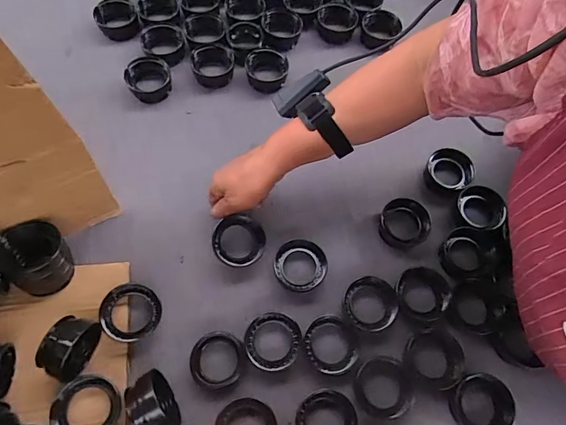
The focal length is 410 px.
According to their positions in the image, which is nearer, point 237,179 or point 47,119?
point 47,119

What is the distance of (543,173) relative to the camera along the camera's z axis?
0.302m

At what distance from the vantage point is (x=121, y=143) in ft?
2.079

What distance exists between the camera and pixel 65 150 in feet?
1.433

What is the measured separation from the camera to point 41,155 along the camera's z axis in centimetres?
42.4

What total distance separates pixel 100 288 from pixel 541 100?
517 millimetres

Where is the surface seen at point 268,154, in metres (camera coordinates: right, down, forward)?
(-0.017, -0.068, 0.483)

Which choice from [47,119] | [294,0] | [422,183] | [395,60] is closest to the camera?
[47,119]

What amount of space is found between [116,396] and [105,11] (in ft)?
2.069

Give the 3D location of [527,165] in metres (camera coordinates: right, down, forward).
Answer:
(0.193, -0.037, 0.322)

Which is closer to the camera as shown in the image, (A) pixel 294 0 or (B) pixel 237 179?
(B) pixel 237 179

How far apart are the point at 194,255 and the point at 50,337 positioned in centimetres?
19.0

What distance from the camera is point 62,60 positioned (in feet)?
2.284

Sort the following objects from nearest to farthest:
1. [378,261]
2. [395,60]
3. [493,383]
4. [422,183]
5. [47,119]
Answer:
[47,119], [395,60], [493,383], [378,261], [422,183]

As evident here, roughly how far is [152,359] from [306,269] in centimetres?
22.3

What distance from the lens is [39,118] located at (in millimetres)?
371

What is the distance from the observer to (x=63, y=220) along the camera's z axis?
0.545 m

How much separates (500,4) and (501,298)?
1.236ft

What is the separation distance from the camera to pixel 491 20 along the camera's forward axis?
1.036 feet

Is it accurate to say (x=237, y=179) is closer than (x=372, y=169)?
Yes

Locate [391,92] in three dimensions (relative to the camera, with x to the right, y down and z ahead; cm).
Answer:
(11.7, -13.0, 44.1)

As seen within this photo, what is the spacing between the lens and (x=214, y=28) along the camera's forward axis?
727mm

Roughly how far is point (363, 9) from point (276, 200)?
1.275 ft
